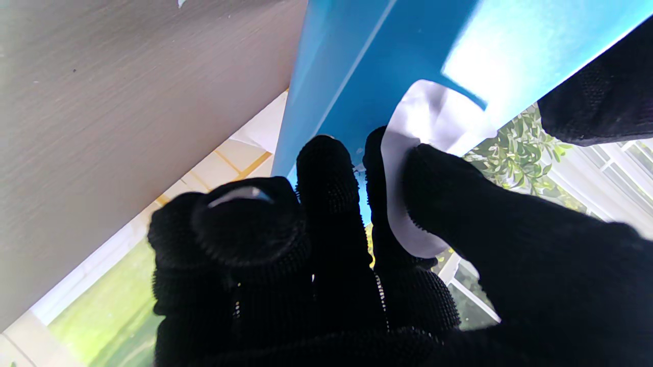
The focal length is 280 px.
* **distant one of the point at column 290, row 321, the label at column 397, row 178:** label at column 397, row 178
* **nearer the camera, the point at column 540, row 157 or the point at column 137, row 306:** point at column 137, row 306
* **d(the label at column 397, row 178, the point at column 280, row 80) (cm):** 44.8
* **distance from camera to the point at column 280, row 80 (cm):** 49.1
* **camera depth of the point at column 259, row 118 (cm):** 51.3
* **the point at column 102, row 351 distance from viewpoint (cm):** 38.3
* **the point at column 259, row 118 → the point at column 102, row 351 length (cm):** 42.0
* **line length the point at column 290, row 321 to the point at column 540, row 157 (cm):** 65.1
